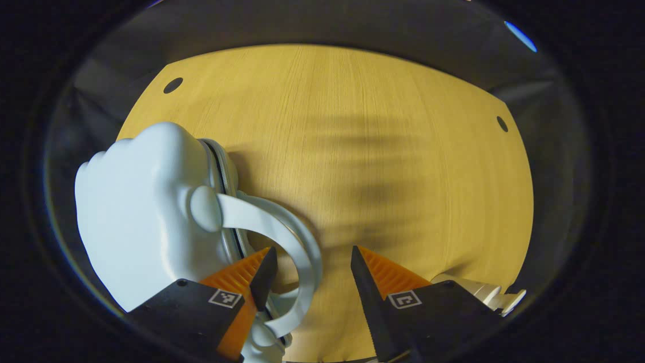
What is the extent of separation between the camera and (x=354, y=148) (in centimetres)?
23.3

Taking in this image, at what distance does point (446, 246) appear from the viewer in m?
0.210

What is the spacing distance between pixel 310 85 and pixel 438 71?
353 mm

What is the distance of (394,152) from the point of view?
237 mm

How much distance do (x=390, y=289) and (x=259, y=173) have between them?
195 millimetres

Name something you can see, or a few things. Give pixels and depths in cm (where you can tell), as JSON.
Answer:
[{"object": "white bottle", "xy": [487, 293]}, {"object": "small pale blue suitcase", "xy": [138, 220]}, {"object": "wooden table", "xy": [362, 139], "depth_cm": 23.7}]

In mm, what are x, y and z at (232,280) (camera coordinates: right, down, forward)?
(-49, 62, 77)

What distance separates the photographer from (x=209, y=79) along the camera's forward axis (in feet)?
0.818

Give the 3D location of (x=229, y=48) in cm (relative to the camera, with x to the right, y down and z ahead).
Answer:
(-21.7, -35.9, 27.8)

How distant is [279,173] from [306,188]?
0.126ft

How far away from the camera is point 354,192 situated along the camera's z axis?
0.220 meters

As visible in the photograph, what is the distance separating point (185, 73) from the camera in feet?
0.835

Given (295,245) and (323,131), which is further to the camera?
(323,131)

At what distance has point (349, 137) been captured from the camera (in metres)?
0.236

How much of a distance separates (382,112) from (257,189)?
21.9cm

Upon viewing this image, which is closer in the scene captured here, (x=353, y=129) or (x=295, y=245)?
(x=295, y=245)

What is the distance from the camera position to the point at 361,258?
0.396 ft
